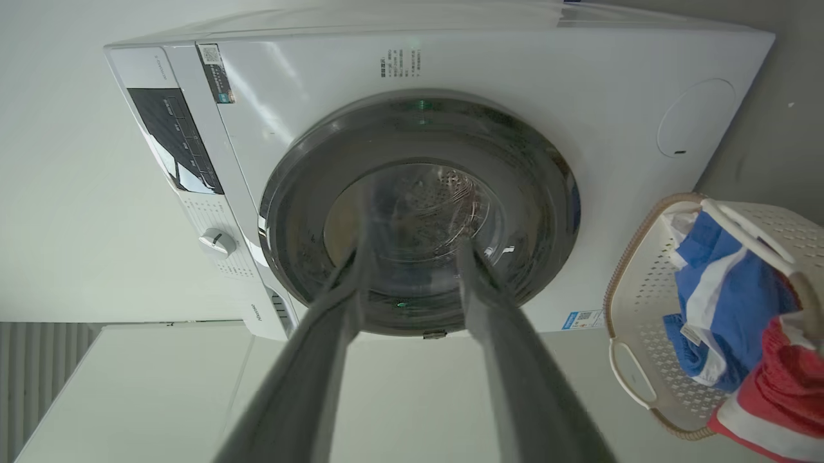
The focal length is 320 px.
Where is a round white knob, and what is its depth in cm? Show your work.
Position in the image: (215, 240)
Edges: (205, 231), (228, 255)
Size in pixels = sqrt((228 - 205)^2 + (255 - 231)^2) = 33 px
Real size ≈ 5.2 cm
Depth = focal length * real size / size in pixels = 320 * 5.2 / 33 = 50.4 cm
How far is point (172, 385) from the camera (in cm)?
134.8
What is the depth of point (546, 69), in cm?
37.5
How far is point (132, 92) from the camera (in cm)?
38.6
